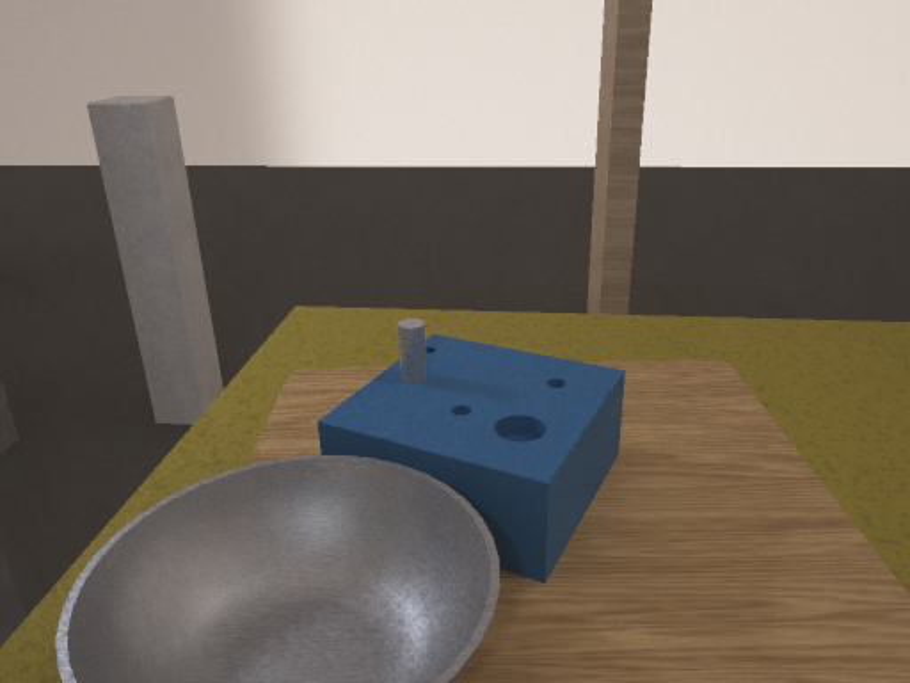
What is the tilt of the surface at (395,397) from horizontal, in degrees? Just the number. 0
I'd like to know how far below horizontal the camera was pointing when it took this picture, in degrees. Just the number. 24
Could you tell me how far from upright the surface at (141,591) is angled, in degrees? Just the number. 34
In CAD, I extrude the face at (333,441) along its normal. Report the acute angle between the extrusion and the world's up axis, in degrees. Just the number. 90
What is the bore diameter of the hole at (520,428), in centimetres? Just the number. 2.2
